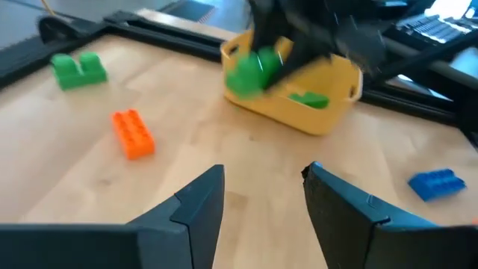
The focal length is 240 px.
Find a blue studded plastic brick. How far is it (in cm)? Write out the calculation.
Pixel: (435, 184)
Edges: (433, 171), (440, 197)
Apparent size = √((440 − 433)² + (197 − 171)²) = 27 px
Real size ≈ 3.4 cm
Depth = focal length × real size / apparent size = 240 × 3.4 / 27 = 30.2 cm
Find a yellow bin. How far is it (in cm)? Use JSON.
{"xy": [329, 78], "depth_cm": 40.6}
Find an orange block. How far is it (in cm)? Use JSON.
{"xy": [133, 134], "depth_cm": 28.2}
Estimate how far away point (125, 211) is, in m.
0.233
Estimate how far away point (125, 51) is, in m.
0.452
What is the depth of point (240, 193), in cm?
27.1
